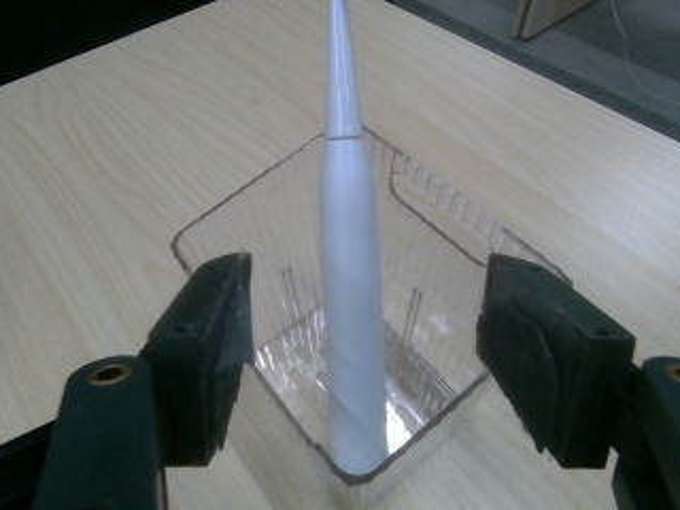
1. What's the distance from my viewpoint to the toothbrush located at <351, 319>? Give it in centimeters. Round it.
18cm
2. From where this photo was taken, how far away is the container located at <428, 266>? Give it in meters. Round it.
0.20m
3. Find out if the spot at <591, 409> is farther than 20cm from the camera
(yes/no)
no
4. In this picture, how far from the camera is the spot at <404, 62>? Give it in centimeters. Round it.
41cm
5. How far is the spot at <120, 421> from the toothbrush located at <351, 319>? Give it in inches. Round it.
5in
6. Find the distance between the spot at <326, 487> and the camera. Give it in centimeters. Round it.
21cm
